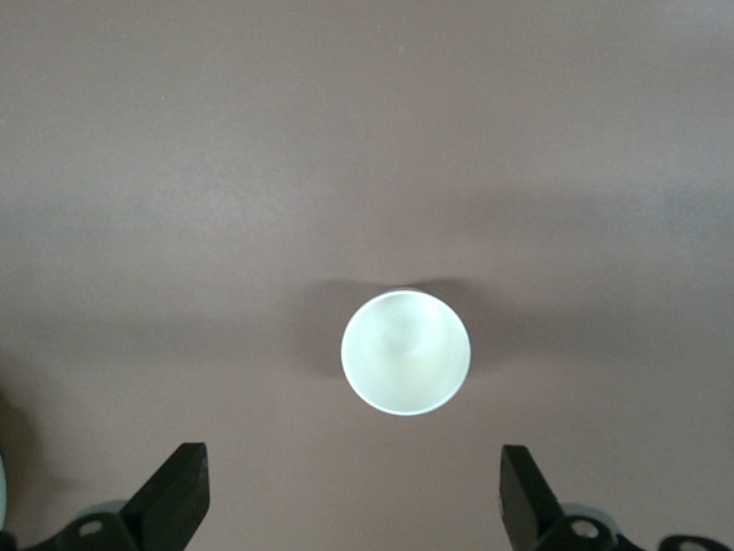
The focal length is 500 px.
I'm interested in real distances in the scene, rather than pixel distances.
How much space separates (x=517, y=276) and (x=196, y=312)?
0.247m

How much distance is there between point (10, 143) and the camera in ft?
1.246

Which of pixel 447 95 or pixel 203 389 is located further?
pixel 203 389

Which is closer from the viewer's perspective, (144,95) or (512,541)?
(512,541)

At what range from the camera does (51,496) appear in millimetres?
416

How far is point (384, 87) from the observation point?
0.359 metres

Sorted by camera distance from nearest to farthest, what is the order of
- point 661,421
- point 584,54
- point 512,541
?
point 512,541
point 584,54
point 661,421

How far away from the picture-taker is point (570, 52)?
34.9 centimetres

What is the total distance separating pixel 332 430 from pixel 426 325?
0.114m

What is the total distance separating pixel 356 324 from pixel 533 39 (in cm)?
23.7

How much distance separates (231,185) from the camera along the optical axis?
0.375 metres

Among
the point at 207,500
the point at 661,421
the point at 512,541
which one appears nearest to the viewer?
the point at 512,541

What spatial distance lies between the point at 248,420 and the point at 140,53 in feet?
0.942

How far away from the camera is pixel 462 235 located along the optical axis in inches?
14.56

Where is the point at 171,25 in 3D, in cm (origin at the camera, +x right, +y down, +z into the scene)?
(-14.0, -18.0, 36.2)

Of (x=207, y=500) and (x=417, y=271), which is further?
(x=417, y=271)

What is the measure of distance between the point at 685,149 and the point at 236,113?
328 mm

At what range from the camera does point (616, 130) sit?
0.353 meters

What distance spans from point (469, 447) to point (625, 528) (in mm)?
147

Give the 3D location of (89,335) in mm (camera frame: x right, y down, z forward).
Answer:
(-218, 48, 396)

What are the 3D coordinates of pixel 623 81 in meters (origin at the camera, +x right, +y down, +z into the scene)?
(0.183, -0.139, 0.349)

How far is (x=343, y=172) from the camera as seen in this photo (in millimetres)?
369

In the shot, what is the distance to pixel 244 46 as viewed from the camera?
36.1 cm
